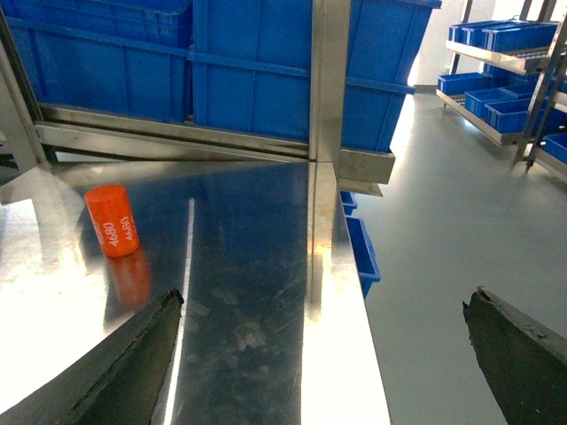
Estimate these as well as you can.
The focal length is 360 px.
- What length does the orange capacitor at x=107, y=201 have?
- 9 cm
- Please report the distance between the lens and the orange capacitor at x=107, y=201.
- 42 cm
